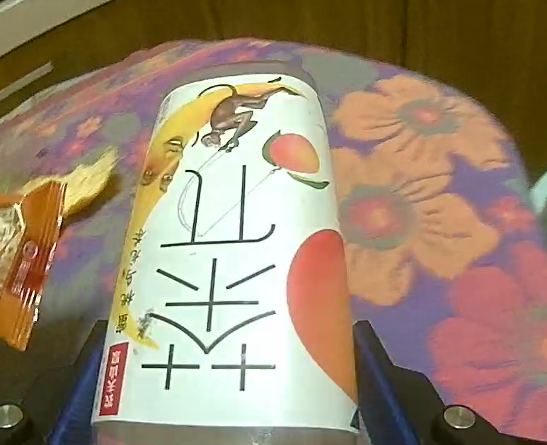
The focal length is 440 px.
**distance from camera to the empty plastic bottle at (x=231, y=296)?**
9.0 centimeters.

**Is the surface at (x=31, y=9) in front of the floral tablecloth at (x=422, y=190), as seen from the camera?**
Nope.

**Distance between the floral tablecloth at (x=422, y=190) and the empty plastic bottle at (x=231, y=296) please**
17.2 centimeters.

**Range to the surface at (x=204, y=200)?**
10.7 centimeters.

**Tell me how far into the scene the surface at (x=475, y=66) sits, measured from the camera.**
76.1 centimeters.

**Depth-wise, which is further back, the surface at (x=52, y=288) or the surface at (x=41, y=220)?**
The surface at (x=52, y=288).

